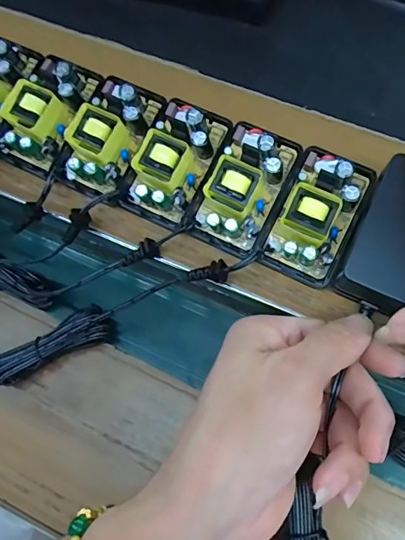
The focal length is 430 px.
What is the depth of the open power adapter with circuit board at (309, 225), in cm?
22.7
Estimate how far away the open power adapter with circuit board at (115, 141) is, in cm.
24.2
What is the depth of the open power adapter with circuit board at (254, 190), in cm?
23.1
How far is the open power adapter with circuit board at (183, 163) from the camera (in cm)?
23.7
